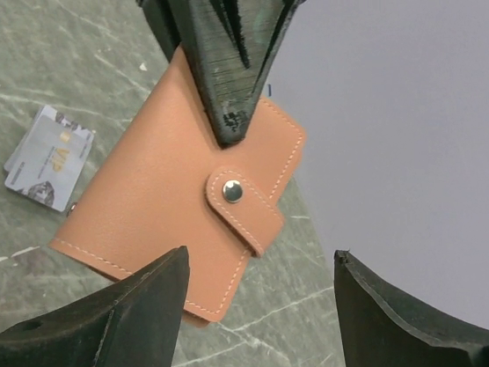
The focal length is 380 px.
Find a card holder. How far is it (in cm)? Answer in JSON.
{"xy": [179, 193], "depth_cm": 15.6}
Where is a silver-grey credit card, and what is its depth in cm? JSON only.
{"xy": [53, 154], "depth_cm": 37.1}
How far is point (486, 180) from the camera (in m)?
0.58
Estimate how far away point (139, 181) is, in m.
0.15
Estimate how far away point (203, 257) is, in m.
0.16
